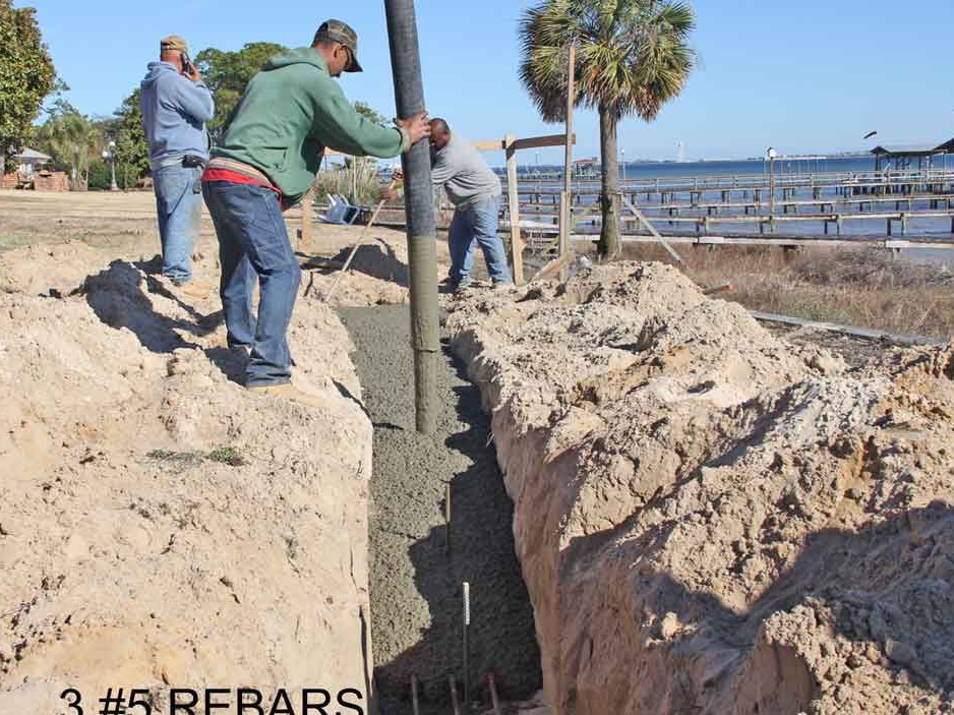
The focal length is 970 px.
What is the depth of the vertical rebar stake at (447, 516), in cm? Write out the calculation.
Opposite edges: (447, 483), (448, 557)
True size ≈ 38.2 cm
Size in pixels = √((448 − 447)² + (557 − 483)²) = 74 px
Distance from the camera = focal length × true size / size in pixels = 970 × 38.2 / 74 = 500.7 cm
